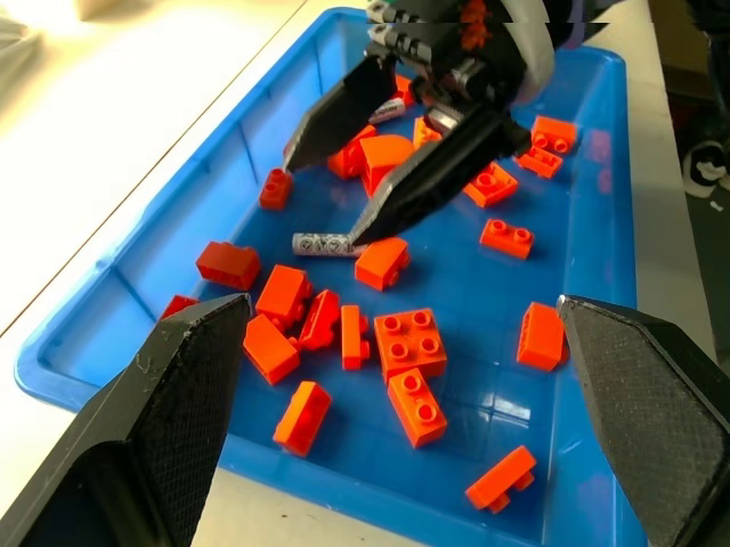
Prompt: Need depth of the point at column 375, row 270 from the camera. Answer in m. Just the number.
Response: 0.241

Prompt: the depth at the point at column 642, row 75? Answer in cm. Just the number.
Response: 40.8

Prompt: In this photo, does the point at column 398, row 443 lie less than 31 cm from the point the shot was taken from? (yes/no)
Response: Yes.

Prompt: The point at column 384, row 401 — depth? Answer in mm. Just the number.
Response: 213

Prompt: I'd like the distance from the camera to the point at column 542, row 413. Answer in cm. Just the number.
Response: 21.1

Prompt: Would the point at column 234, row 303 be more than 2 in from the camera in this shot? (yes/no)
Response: Yes.

